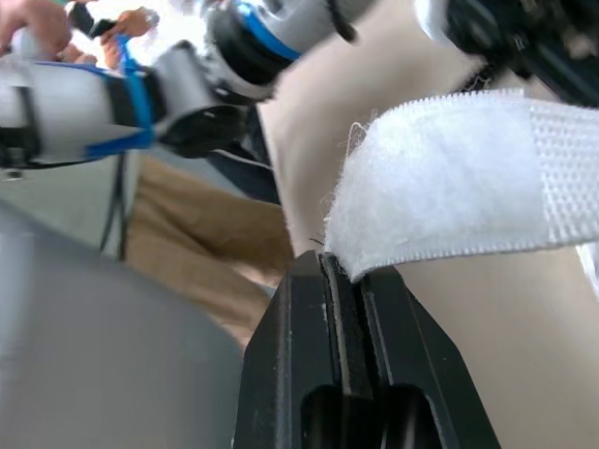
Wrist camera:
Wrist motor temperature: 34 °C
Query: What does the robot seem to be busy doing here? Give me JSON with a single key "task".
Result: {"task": "handling a strip of white fabric"}
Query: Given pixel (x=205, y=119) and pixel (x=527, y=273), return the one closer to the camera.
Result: The nearer one is pixel (x=527, y=273).
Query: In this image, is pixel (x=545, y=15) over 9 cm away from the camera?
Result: Yes
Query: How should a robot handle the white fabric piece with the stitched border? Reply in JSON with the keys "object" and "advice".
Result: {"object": "white fabric piece with stitched border", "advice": "Hold it firmly near an edge, move it slowly since it can bend, and avoid snagging the loose threads."}
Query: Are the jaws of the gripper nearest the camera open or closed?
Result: The gripper is closed, with its tips pinched together.
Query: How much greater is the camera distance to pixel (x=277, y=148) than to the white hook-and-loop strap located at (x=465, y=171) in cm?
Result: Looks like 28.1 cm.
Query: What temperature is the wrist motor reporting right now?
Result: The wrist motor is reporting 34 °C.
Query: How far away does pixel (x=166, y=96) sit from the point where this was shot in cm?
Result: Close to 27.6 cm.
